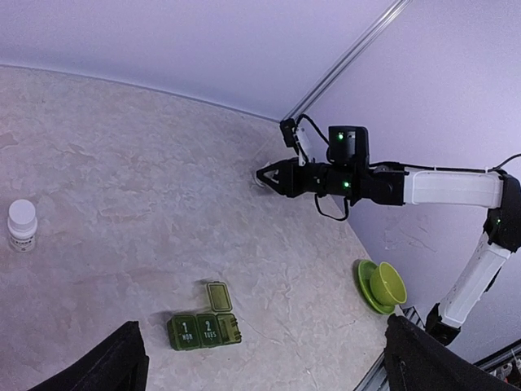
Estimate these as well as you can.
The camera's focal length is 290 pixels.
A vertical partition drawn in the image halfway between the lid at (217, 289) and the small white bottle at (22, 221) splits the picture in two. Which part holds the lid: left or right? Answer: right
Someone who gets it right says the lid is on which side of the gripper in the camera view, left or right? Answer: left
If the camera may only move in a straight line, which of the lid or the small white bottle at (22, 221) is the longer trip to bump? Answer: the lid
If I tell the robot to shift its gripper rightward in the camera frame, will that help it reach the small white bottle at (22, 221)? Answer: no
In 'the small white bottle at (22, 221) is ___ the camera than the lid', which phrase, closer to or farther from, would make the sentence right? Answer: closer to
